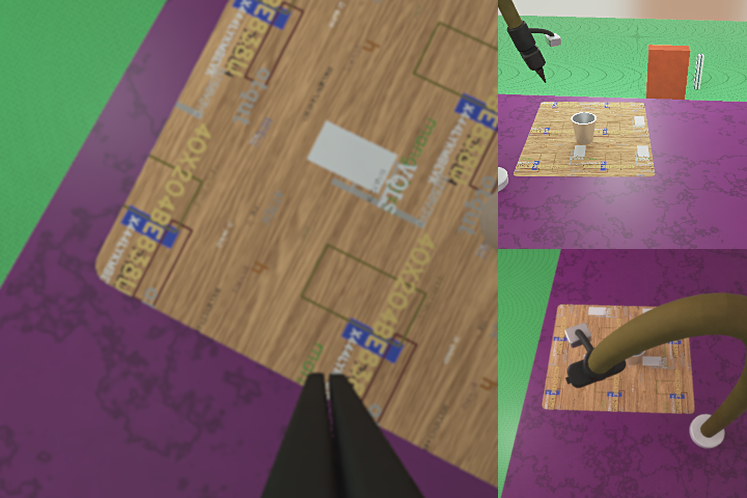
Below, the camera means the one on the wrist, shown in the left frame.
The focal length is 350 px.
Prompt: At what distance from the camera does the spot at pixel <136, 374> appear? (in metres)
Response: 0.268 metres.

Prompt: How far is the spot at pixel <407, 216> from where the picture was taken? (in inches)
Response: 9.4 inches.

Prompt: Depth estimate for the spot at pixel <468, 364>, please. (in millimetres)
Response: 230 millimetres.

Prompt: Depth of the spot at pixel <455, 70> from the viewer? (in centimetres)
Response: 23.7 centimetres.

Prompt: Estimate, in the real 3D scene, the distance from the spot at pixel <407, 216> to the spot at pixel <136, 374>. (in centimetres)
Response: 22.8 centimetres.

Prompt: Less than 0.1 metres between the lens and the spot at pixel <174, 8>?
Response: No.

